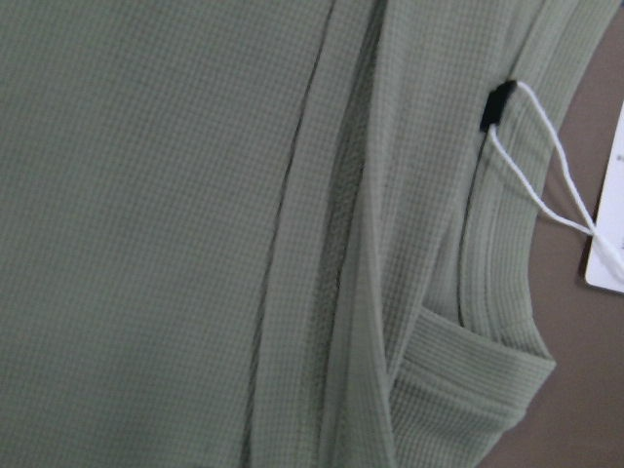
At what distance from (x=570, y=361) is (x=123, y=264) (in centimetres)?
15.9

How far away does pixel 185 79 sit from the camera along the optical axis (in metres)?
0.135

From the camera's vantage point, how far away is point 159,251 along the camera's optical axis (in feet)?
0.451

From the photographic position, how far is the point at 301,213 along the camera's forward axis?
0.140m

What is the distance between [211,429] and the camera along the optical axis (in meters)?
0.142

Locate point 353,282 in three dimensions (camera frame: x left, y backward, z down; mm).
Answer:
(-13, -142, 16)

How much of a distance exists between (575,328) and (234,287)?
0.124m

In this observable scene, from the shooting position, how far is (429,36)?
14.2cm

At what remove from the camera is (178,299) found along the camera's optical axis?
0.139 m

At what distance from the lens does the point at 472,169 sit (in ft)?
0.498

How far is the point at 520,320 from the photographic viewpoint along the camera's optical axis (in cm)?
15.6

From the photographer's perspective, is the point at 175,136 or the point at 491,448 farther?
the point at 491,448

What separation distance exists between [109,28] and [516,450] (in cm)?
19.5

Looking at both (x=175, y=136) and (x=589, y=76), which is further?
(x=589, y=76)

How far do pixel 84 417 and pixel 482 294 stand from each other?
13.3 centimetres

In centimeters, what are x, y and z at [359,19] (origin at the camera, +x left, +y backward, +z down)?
(-1.4, -14.0, -6.6)

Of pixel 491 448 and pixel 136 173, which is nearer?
pixel 136 173

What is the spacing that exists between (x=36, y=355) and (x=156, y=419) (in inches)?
1.59

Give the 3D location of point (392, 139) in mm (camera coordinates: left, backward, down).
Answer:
(-25, -141, -29)

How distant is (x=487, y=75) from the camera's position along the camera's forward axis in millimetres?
144

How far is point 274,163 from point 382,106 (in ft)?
0.123
